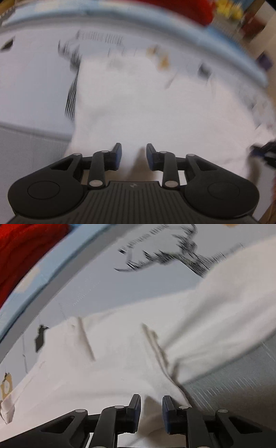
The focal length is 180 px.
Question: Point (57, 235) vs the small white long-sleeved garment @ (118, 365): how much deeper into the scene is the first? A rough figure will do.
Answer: about 33 centimetres

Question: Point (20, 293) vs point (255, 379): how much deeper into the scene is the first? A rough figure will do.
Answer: about 35 centimetres

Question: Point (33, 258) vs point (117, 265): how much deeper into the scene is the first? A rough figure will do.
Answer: about 22 centimetres

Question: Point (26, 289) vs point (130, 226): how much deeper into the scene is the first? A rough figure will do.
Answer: about 9 centimetres

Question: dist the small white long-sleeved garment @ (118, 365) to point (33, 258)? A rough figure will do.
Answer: about 60 centimetres

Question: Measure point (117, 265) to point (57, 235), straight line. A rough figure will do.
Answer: about 42 centimetres

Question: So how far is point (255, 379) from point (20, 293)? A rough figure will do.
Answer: about 65 centimetres

